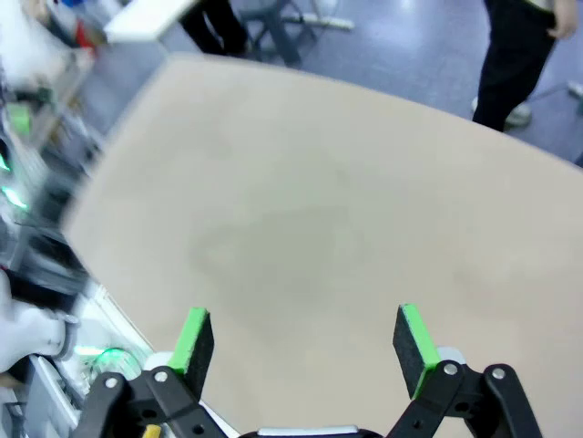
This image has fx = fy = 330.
The distance between the lens and point (441, 14) is 173 centimetres.
The straight-line distance between point (532, 201) and point (274, 368) is 45 centimetres.
From the camera's viewpoint, the farther of point (117, 117) and point (233, 342) is point (117, 117).
